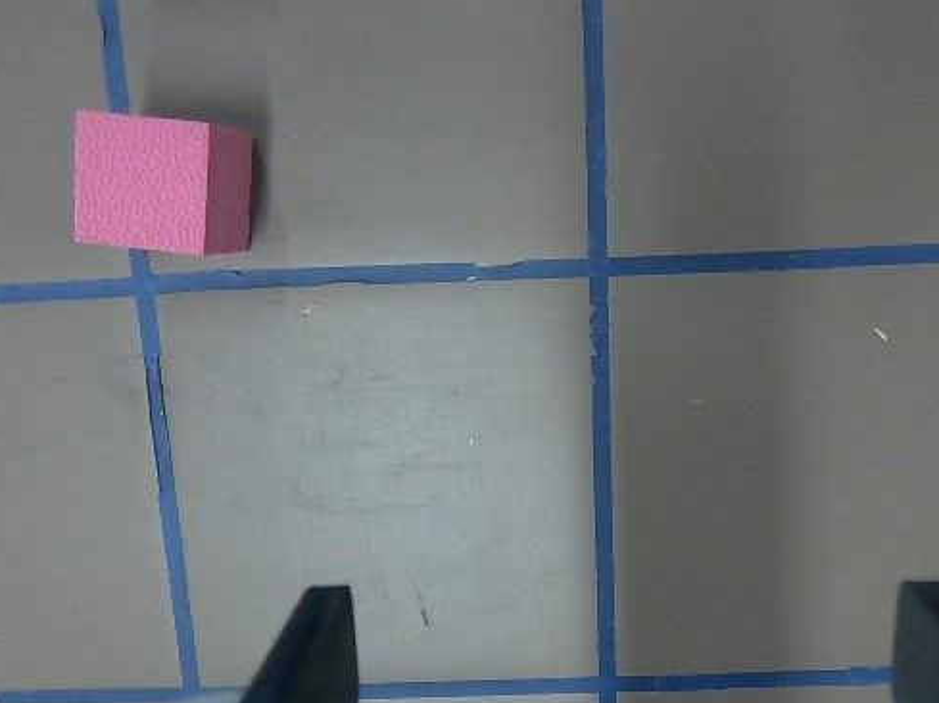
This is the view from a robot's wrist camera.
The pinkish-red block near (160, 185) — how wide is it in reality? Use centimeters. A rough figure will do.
8
